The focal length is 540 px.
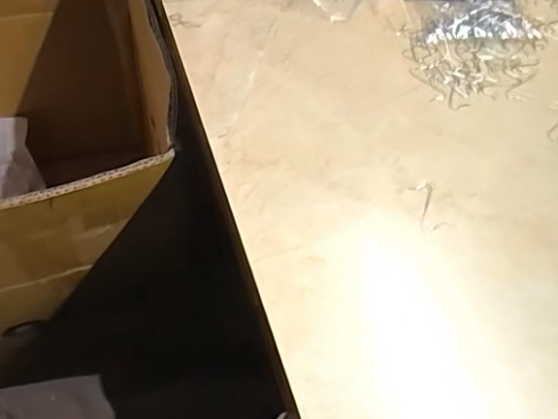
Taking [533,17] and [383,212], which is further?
[533,17]

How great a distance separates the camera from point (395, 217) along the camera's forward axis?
0.35 meters

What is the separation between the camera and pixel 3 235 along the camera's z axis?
394 mm

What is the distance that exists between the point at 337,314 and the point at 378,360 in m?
0.03

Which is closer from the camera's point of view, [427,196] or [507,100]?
[427,196]

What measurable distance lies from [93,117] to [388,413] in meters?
0.68

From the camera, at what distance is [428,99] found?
1.338ft

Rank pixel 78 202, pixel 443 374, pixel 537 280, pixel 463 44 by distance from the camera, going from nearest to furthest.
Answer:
pixel 443 374 < pixel 537 280 < pixel 78 202 < pixel 463 44

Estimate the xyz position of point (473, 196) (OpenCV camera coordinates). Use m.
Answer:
(0.126, -0.009, 0.365)

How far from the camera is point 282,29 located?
418 millimetres

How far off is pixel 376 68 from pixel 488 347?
8.29 inches

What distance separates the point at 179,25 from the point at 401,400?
30.2 cm

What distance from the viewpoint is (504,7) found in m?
0.46

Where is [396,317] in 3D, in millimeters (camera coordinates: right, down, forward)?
(66, 60, 317)

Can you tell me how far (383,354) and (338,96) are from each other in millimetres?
181

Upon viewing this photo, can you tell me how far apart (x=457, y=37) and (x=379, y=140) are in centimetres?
12.7

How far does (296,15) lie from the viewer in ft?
1.41

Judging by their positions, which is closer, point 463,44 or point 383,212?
point 383,212

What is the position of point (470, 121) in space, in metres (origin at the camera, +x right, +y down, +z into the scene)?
(0.137, -0.064, 0.401)

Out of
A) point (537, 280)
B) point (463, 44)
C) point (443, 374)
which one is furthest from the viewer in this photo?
point (463, 44)

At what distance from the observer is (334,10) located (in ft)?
1.42

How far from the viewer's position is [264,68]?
0.39 m

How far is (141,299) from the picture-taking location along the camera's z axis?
2.174 ft
